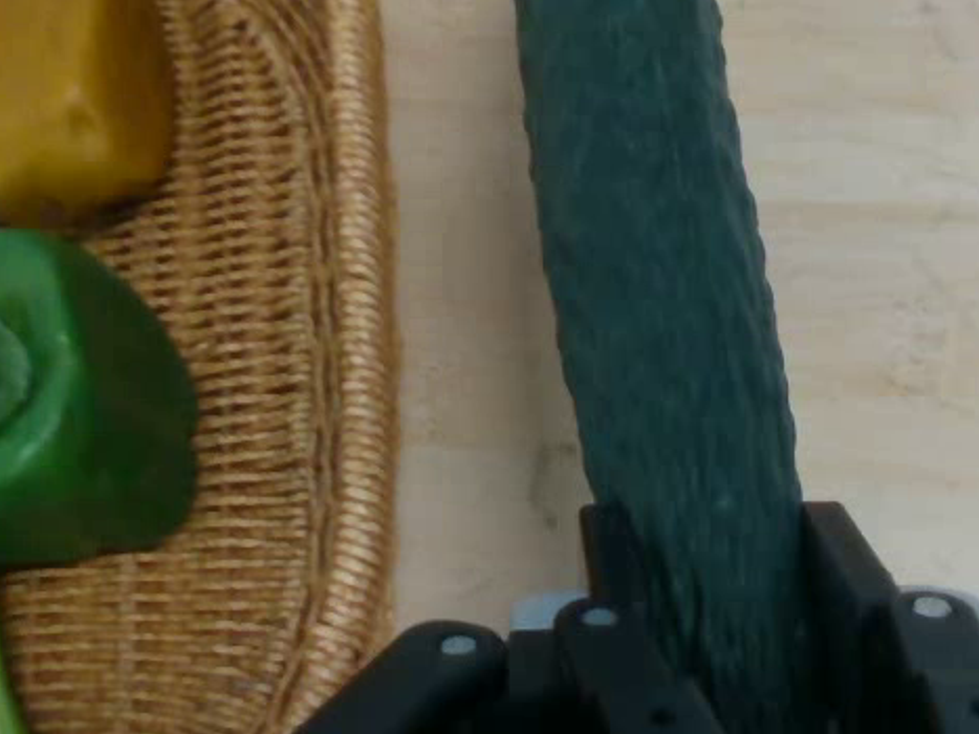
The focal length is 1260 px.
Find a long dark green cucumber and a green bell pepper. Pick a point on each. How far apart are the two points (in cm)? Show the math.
Long dark green cucumber: pixel (657, 288), depth ≈ 19.4 cm
Green bell pepper: pixel (9, 403), depth ≈ 27.0 cm
Gap in the image plane ≈ 13.0 cm
Depth gap = 27.0 - 19.4 = 7.6 cm
Distance = sqrt(gap in the image plane^2 + depth gap^2) = sqrt(13.0^2 + 7.6^2) = 15.1 cm
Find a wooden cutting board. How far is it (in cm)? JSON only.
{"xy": [971, 246], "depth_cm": 30.3}
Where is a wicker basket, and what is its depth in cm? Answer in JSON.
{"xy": [290, 414], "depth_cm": 33.7}
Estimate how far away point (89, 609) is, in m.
0.342
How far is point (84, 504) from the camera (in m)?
0.290
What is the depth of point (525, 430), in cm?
32.3
